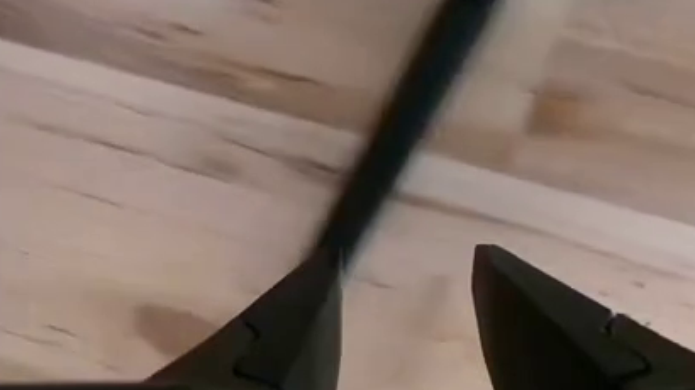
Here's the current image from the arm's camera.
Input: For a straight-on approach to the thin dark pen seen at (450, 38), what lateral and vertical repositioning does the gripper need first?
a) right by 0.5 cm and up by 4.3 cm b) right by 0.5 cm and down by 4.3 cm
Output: a
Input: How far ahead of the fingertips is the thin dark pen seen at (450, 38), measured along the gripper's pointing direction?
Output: 1.0 cm
